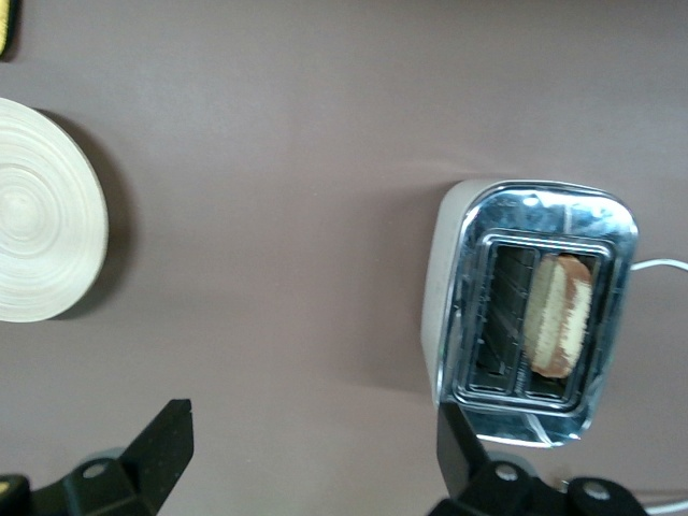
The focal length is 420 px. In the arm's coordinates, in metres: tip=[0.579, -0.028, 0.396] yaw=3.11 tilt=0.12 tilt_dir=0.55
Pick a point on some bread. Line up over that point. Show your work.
Bread: pixel (557, 311)
Where the gripper would land: (366, 250)
Error right in the picture ≈ 0.166 m
Error up in the picture ≈ -0.016 m
Picture right, in the arm's axes = (cos(yaw), sin(yaw)) = (cos(3.11), sin(3.11)) = (-1.000, 0.032)
Picture up, in the arm's axes = (-sin(yaw), cos(yaw)) = (-0.032, -1.000)
Move = error right × picture right + error up × picture up = 0.166 × (-1.000, 0.032) + (-0.016) × (-0.032, -1.000) = (-0.165, 0.021) m
Goal = tip + move = (0.579, -0.028) + (-0.165, 0.021) = (0.414, -0.007) m
Length of the move = √((-0.165)² + 0.021²) = 0.166 m
Lined up before moving (within 0.02 m)? 0.166 ≥ 0.02, so no
